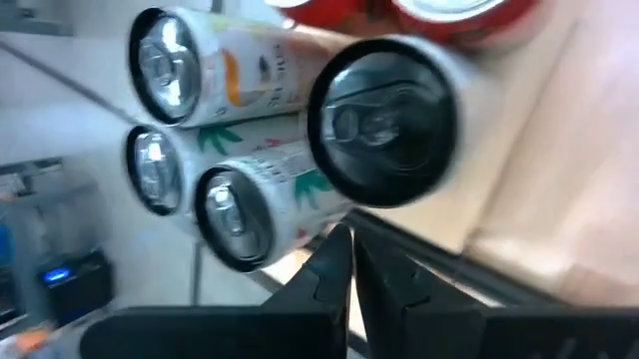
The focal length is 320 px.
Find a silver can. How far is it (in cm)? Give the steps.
Location: (270, 202)
Edges: (232, 158), (296, 247)
Size in pixels = √((296 − 232)² + (247 − 158)²) = 110 px
Physical size ≈ 5.1 cm
Distance = focal length × physical size ÷ size in pixels = 320 × 5.1 ÷ 110 = 14.8 cm
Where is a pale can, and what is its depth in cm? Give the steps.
Location: (223, 70)
Edges: (219, 122), (239, 20)
Size in pixels = √((239 − 219)² + (122 − 20)²) = 104 px
Physical size ≈ 5.2 cm
Distance = focal length × physical size ÷ size in pixels = 320 × 5.2 ÷ 104 = 16.0 cm
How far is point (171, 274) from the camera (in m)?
2.303
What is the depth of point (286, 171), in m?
0.151
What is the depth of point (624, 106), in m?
0.216
